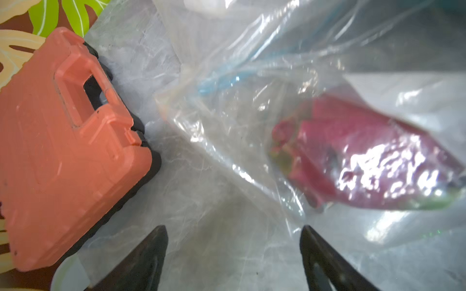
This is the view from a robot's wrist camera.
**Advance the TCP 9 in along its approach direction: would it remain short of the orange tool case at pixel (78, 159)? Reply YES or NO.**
NO

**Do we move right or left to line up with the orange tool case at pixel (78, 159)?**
Pretty sure it's left.

